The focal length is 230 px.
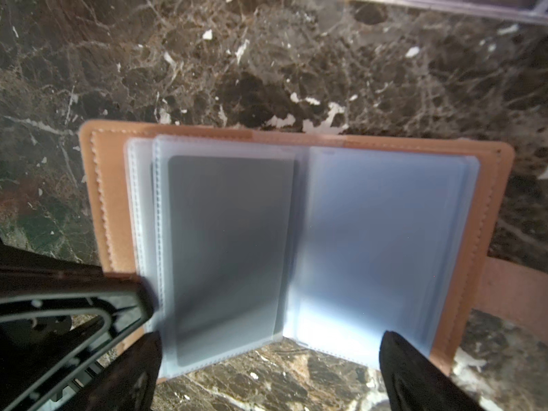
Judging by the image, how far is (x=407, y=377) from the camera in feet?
0.249

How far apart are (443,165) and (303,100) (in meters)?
0.064

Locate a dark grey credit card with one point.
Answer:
[230,249]

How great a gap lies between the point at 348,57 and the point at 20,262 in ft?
0.499

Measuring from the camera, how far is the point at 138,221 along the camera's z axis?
80 mm

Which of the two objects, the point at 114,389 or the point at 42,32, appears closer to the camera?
the point at 114,389

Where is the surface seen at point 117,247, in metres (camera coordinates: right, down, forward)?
(-0.058, 0.015, 0.084)

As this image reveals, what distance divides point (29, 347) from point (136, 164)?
90mm

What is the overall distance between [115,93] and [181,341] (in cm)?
15.5

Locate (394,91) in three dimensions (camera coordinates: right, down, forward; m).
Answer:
(0.051, -0.044, 0.099)

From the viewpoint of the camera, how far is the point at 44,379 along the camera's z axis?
78 millimetres

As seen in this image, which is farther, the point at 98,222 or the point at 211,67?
the point at 211,67

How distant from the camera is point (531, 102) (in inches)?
3.35

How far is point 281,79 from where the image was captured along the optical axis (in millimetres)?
115

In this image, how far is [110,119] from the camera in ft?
0.527

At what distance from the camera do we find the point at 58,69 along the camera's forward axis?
0.173 meters

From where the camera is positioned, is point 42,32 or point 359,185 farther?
point 42,32

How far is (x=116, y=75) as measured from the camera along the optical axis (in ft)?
0.500
